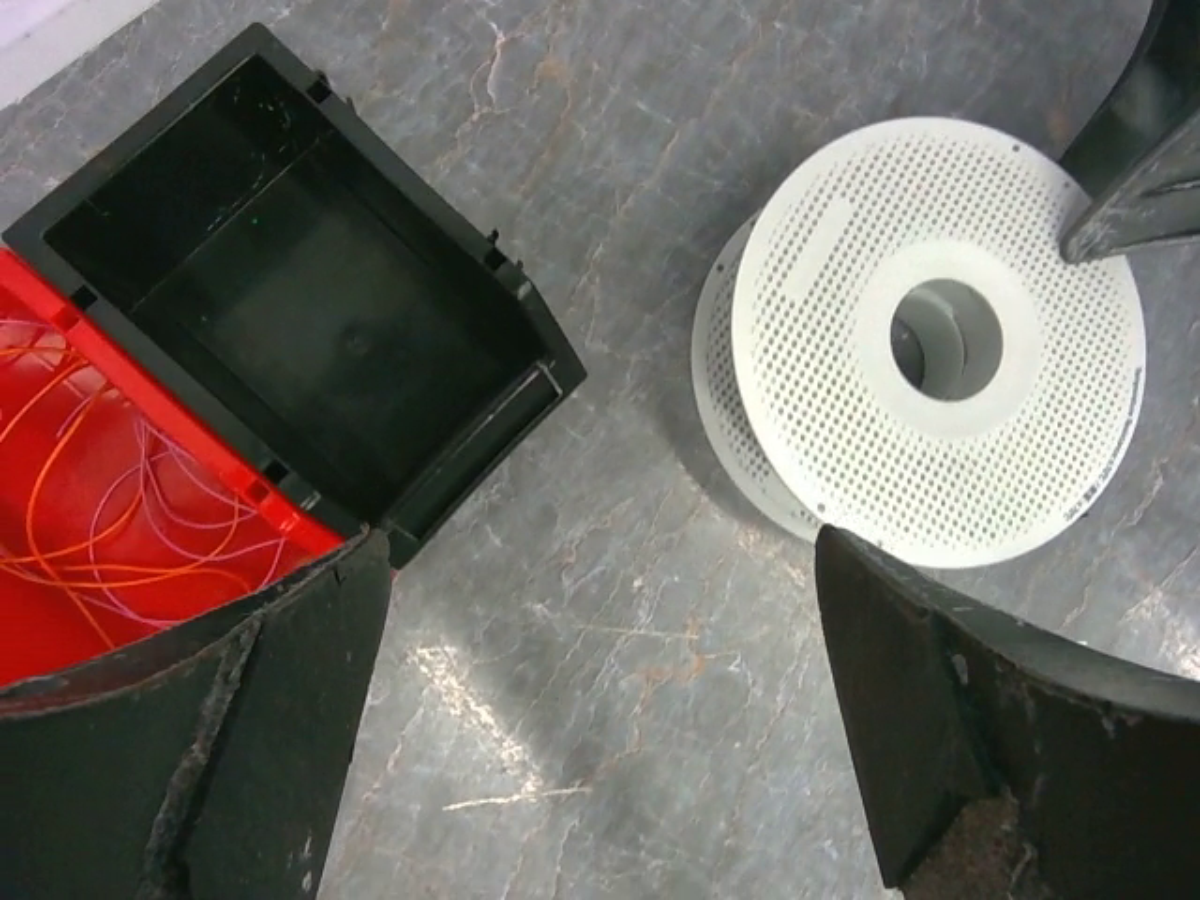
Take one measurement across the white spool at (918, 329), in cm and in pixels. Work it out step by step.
Actual size ≈ 19.6 cm
Opposite edges: (748, 244), (1130, 435)
Size in the image = √((1130 − 748)² + (435 − 244)²) = 427 px
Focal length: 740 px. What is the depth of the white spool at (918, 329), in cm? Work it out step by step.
Depth = focal length × actual size / size in the image = 740 × 19.6 / 427 = 34.0 cm
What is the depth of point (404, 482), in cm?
34.3
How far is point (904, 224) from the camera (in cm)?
32.1
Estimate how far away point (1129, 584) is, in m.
0.404
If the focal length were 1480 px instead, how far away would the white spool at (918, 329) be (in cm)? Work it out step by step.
Depth = focal length × actual size / size in the image = 1480 × 19.6 / 427 = 67.9 cm
